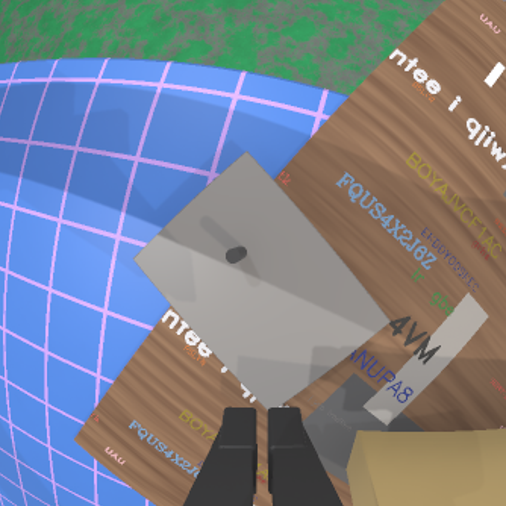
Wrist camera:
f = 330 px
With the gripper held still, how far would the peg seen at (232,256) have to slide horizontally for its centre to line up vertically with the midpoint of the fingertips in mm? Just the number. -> 48
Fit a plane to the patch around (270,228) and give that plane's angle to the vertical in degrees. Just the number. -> 90
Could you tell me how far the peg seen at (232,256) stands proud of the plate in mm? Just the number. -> 18
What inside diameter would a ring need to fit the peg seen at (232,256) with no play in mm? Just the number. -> 5
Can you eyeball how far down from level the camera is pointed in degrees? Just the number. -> 82
